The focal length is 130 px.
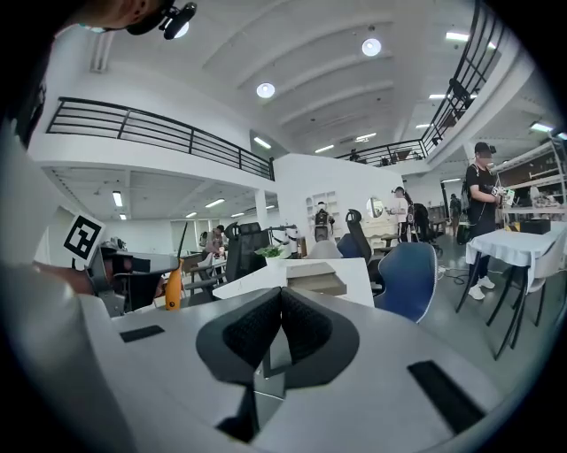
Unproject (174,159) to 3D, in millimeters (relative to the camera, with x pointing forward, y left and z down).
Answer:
(2043, 2146, -1268)

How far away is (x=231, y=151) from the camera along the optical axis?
338.2cm

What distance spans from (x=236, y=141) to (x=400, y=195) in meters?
4.896

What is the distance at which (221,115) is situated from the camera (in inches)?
122.61

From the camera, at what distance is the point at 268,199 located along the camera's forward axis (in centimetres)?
552.5

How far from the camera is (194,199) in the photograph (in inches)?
168.57

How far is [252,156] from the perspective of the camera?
4.057 m

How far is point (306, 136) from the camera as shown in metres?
5.789

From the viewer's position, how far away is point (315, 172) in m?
3.817

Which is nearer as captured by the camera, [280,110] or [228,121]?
[228,121]

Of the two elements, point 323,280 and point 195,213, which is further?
point 195,213

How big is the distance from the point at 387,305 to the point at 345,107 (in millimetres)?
6387

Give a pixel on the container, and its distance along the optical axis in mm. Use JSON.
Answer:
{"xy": [311, 278], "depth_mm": 612}

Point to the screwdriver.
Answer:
(173, 288)

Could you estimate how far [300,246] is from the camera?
370.8cm

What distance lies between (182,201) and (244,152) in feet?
9.470

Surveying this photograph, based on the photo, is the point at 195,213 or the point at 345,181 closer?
the point at 345,181

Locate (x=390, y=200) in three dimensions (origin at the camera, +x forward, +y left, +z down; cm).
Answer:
(288.2, -271.7, -60.9)

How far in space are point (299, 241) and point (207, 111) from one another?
178.89 inches
